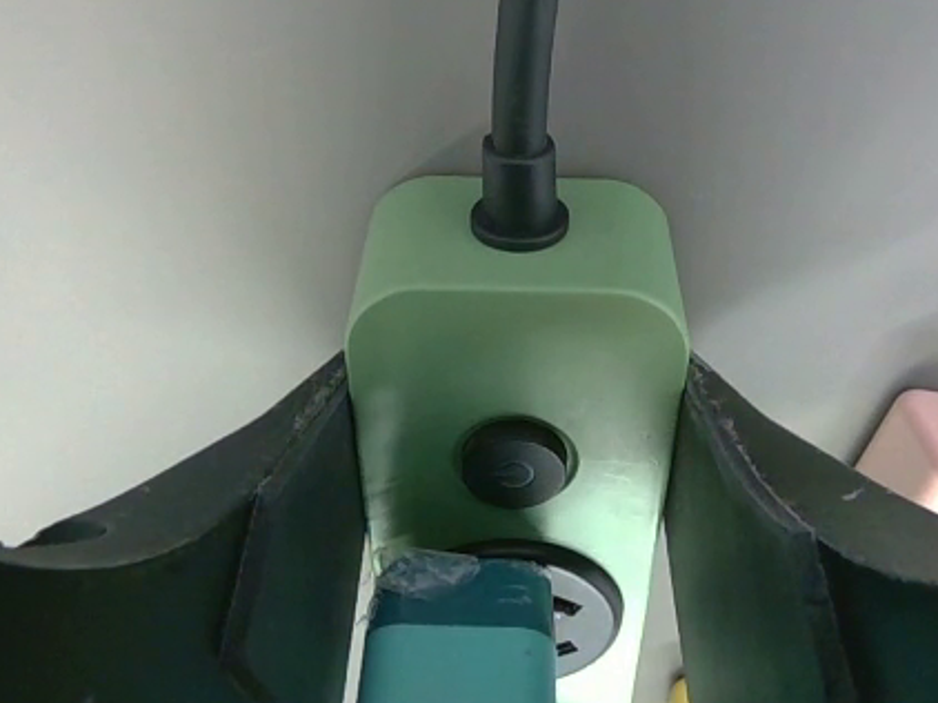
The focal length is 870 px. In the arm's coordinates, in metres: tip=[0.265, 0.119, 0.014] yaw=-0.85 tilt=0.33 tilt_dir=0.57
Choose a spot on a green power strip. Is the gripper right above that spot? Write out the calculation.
Green power strip: pixel (565, 334)
Spot straight below the gripper: (514, 369)
Gap right in the picture ≈ 0.006 m
Gap up in the picture ≈ 0.027 m
Picture right, in the arm's axes = (cos(yaw), sin(yaw)) = (cos(-0.85), sin(-0.85)) = (0.660, -0.751)
Picture up, in the arm's axes = (-sin(yaw), cos(yaw)) = (0.751, 0.660)
Move = gap right * picture right + gap up * picture up = 0.006 * (0.660, -0.751) + 0.027 * (0.751, 0.660) = (0.024, 0.013) m
New position = tip + move = (0.265, 0.119) + (0.024, 0.013) = (0.289, 0.132) m
Distance to move = sqrt(0.024^2 + 0.013^2) = 0.027 m
Lined up (within 0.02 m)? 0.027 >= 0.02, so no
